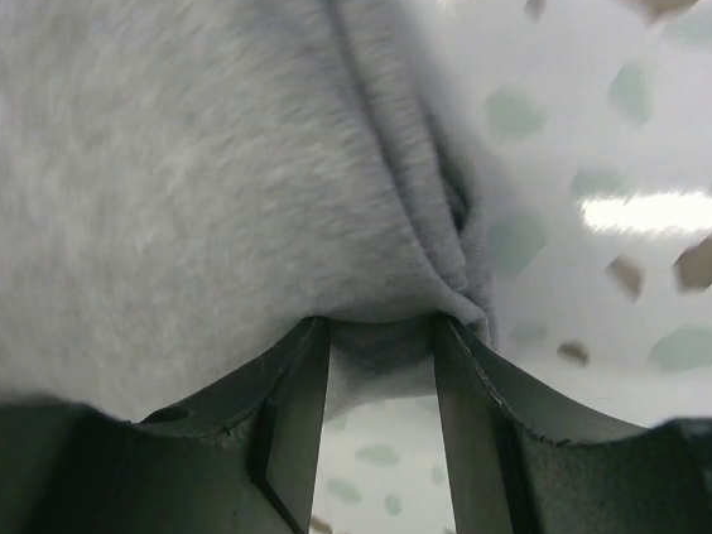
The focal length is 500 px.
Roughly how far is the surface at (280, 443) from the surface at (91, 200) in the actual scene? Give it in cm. 11.7 centimetres
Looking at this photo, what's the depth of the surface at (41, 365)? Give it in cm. 20.6 centimetres
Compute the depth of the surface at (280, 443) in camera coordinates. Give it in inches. 3.3 inches
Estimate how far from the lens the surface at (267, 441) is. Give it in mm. 75 millimetres
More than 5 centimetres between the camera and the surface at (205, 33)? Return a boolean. true
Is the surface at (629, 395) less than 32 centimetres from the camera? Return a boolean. true
